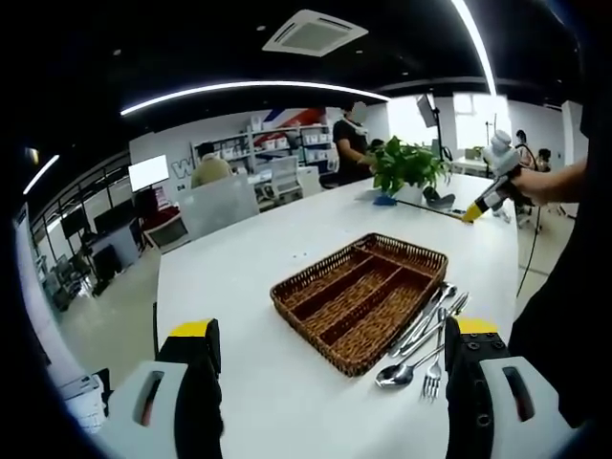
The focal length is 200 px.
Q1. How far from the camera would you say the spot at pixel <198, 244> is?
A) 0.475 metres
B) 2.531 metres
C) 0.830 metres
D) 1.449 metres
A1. C

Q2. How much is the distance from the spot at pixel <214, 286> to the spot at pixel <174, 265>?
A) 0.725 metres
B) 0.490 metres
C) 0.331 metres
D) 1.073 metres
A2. C

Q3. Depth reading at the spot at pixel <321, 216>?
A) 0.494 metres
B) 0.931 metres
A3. B

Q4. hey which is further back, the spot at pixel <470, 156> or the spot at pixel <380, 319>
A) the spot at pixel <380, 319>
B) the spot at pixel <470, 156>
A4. B

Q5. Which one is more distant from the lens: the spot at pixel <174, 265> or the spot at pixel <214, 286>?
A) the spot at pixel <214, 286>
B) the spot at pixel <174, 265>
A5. B

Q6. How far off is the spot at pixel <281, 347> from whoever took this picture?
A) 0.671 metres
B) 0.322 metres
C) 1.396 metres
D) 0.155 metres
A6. B

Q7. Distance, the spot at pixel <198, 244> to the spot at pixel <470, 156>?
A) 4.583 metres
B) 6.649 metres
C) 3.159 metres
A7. A

